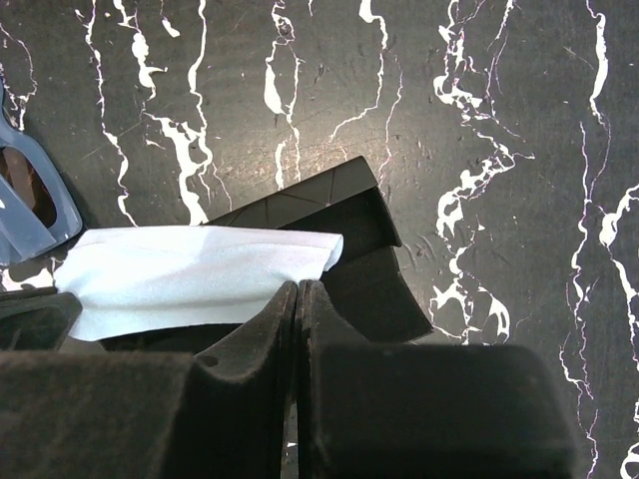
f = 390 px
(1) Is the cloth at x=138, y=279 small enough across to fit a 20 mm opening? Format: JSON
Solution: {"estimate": false}
